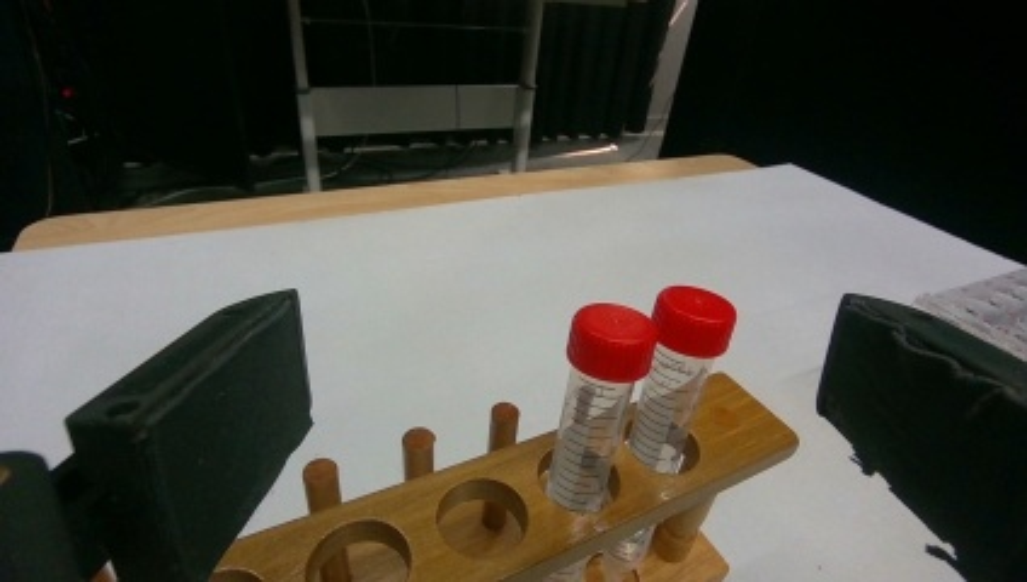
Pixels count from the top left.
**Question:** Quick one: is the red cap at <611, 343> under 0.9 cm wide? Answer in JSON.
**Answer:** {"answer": false}

